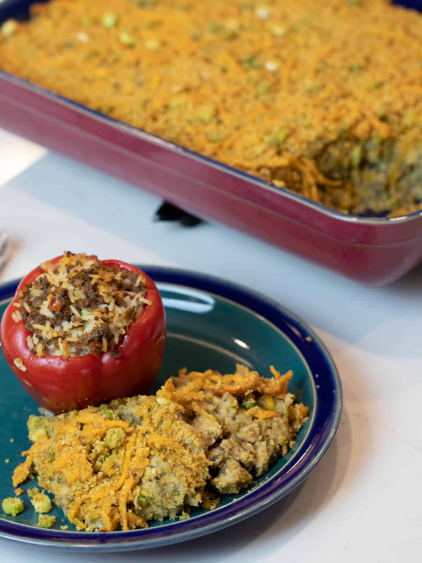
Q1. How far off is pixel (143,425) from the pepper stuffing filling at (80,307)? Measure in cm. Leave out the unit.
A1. 6.9

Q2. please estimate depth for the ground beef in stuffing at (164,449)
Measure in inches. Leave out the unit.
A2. 22.1

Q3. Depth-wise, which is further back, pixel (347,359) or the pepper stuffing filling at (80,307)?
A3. pixel (347,359)

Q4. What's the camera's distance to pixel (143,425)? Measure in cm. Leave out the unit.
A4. 57.0

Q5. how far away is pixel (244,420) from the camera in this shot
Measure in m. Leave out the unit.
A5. 0.588

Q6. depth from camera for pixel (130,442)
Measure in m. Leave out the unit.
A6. 0.563

